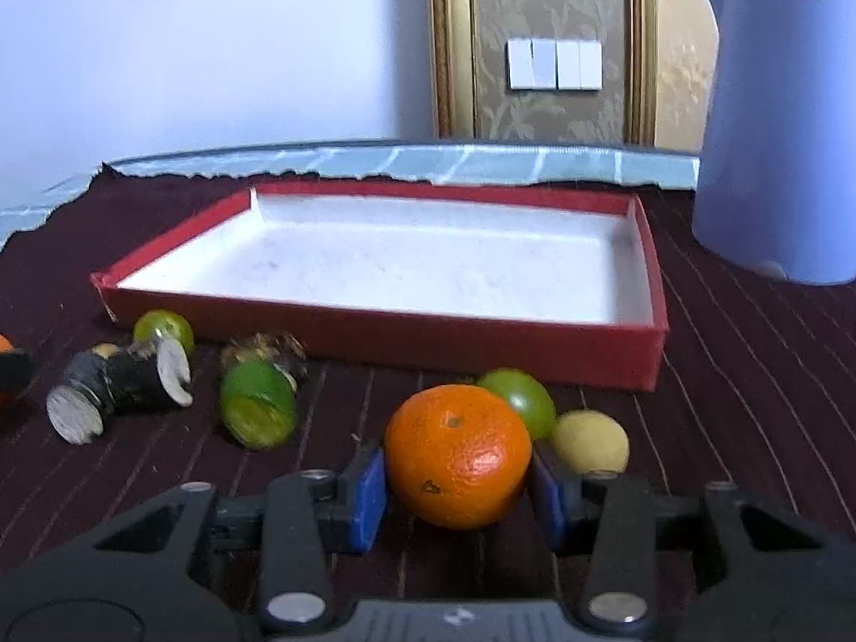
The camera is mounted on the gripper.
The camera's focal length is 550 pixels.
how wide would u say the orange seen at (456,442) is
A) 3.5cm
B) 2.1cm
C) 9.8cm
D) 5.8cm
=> A
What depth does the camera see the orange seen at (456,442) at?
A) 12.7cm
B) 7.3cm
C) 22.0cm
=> A
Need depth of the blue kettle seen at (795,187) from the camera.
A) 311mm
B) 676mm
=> A
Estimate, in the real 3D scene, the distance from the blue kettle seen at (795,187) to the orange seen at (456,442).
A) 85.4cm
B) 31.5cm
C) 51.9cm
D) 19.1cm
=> B
